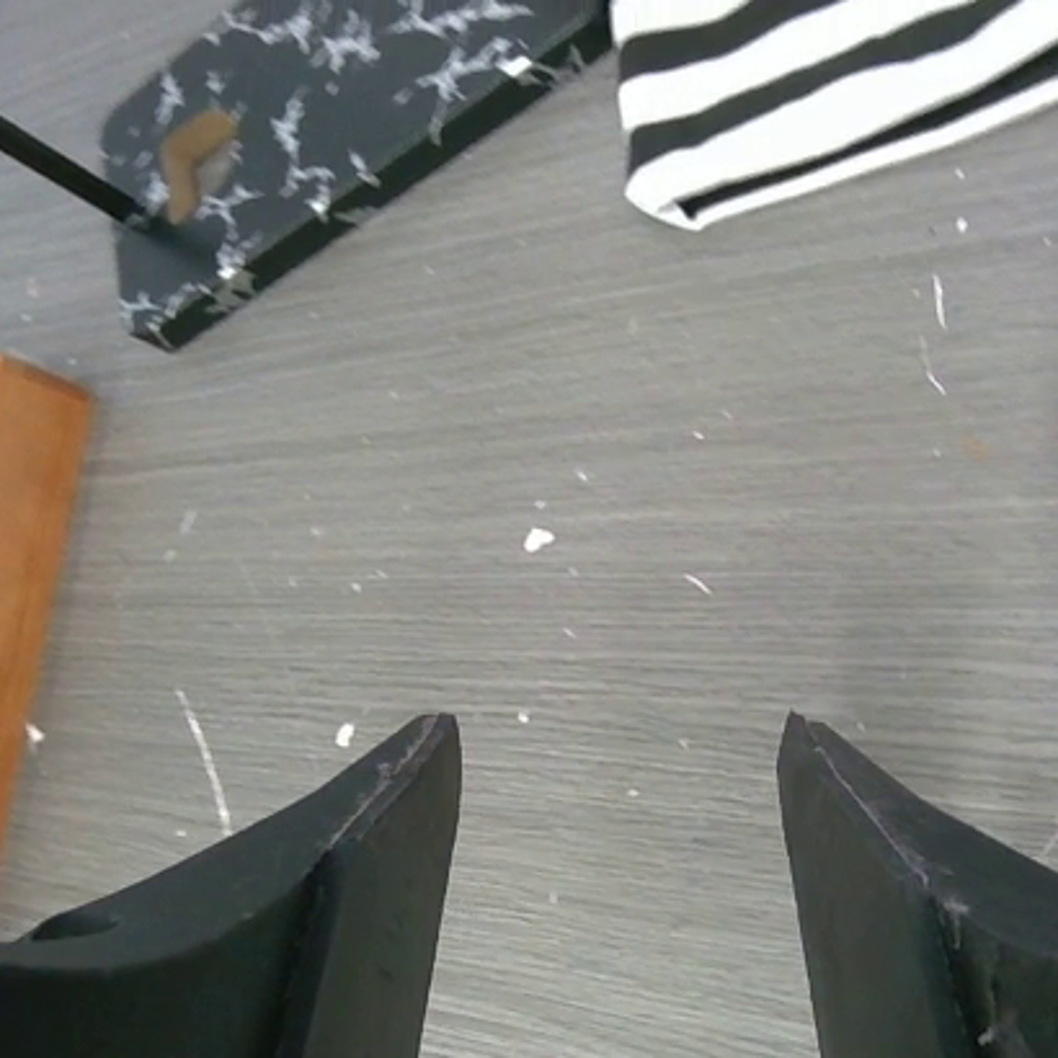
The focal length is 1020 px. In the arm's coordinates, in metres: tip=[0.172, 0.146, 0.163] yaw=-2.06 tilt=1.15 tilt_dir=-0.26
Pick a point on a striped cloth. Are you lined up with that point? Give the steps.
Striped cloth: at (762, 94)
Where the gripper would land if lowered straight down: (879, 793)
Gap right in the picture ≈ -0.022 m
Gap up in the picture ≈ 0.232 m
Picture right, in the arm's axes = (cos(yaw), sin(yaw)) = (cos(-2.06), sin(-2.06)) = (-0.470, -0.883)
Picture up, in the arm's axes = (-sin(yaw), cos(yaw)) = (0.883, -0.470)
Move = gap right * picture right + gap up * picture up = -0.022 * (-0.470, -0.883) + 0.232 * (0.883, -0.470) = (0.215, -0.090) m
Goal = tip + move = (0.172, 0.146) + (0.215, -0.090) = (0.387, 0.056) m
Distance to move = sqrt(0.215^2 + (-0.090)^2) = 0.233 m
Lined up (within 0.02 m)? 0.233 >= 0.02, so no
